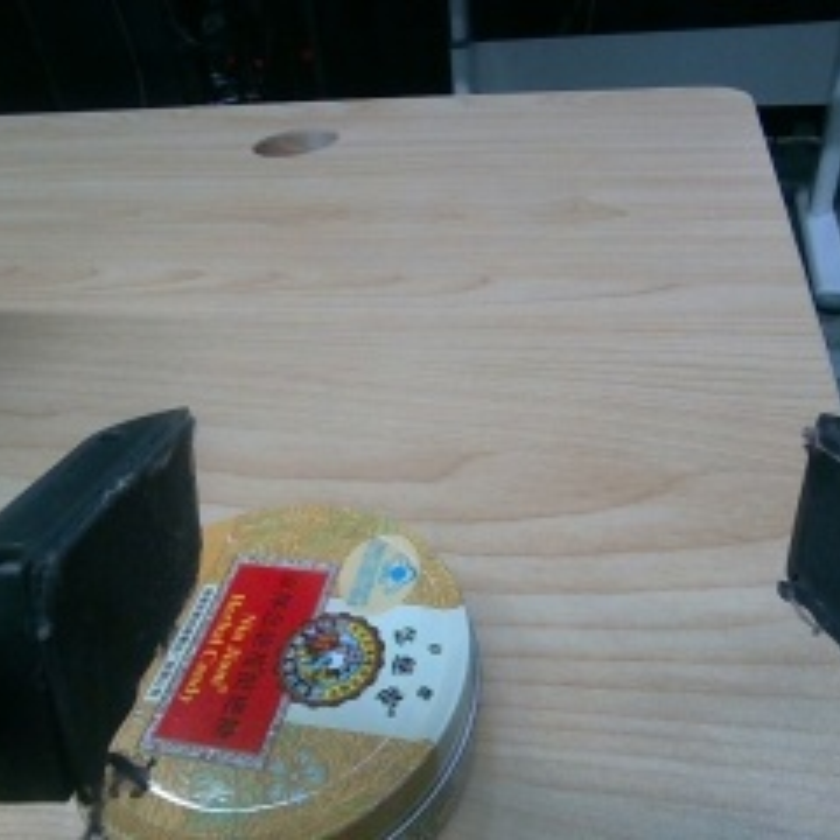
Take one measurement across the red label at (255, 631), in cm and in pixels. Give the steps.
Real size ≈ 3.7 cm
Endpoints: (202, 751), (287, 563)
Size in the image = √((287 - 202)² + (751 - 563)²) = 206 px
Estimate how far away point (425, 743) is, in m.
0.114
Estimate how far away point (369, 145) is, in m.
0.418
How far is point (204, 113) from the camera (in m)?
0.514
